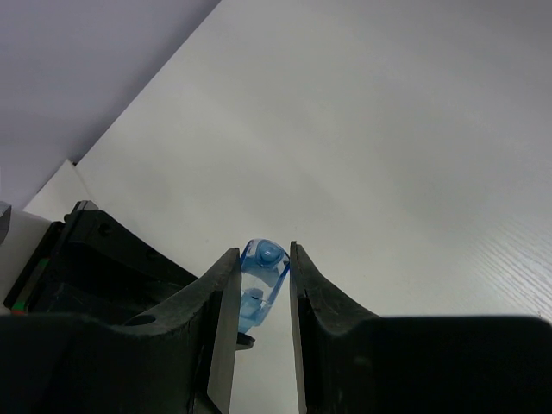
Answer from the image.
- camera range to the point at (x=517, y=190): 13.7 in.
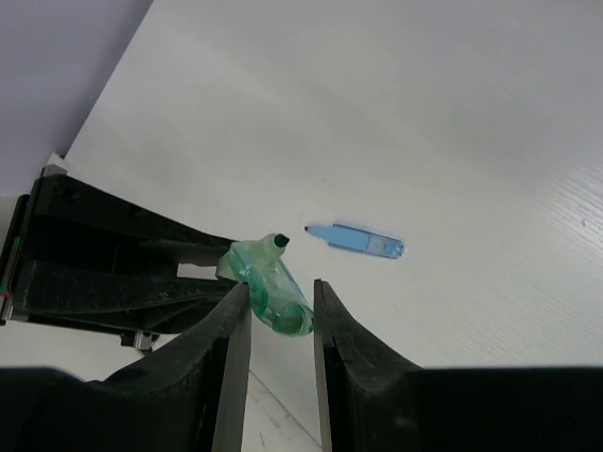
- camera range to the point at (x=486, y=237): 16.5 in.
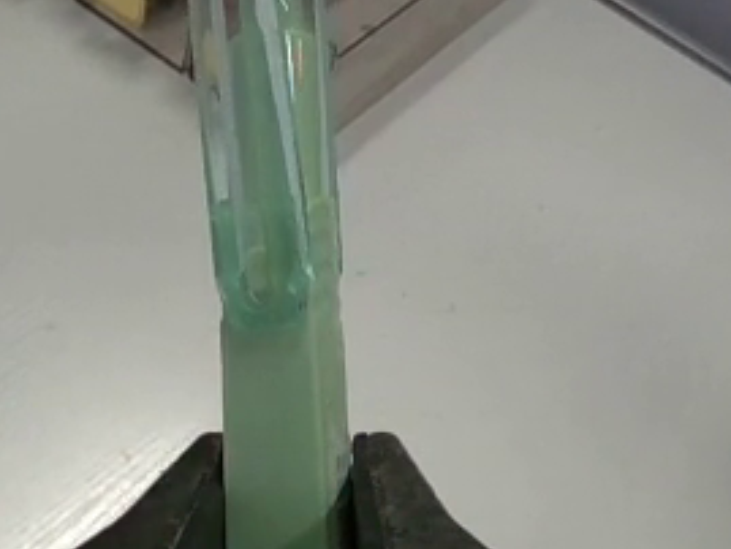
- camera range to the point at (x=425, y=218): 20.5 in.
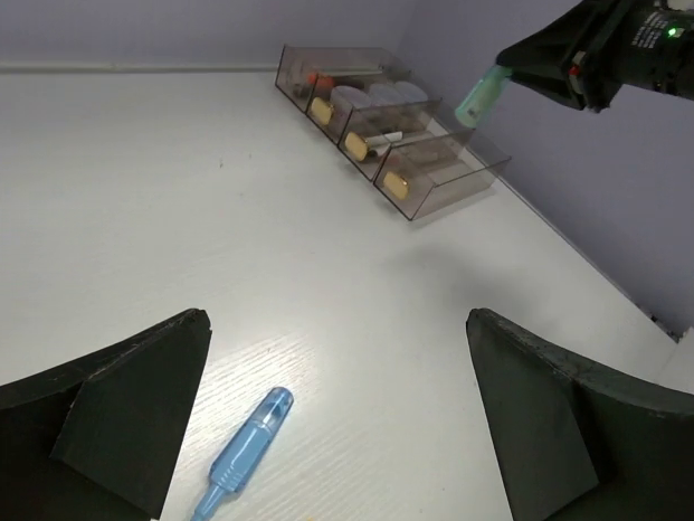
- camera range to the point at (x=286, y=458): 12.7 in.
